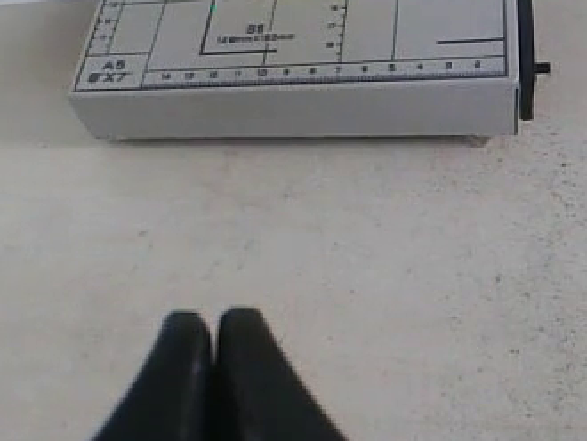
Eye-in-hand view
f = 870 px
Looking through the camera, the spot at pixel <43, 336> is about 34.0 cm away.
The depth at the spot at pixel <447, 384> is 30.1 cm.
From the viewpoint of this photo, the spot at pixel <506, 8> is 33.2 cm away.
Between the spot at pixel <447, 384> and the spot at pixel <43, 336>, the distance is 15.2 cm.
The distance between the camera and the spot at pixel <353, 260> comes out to 33.2 cm.
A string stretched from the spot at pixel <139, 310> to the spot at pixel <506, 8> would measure 18.0 cm.
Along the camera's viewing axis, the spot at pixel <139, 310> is 33.8 cm out.
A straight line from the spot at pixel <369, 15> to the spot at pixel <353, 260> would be 9.7 cm long.
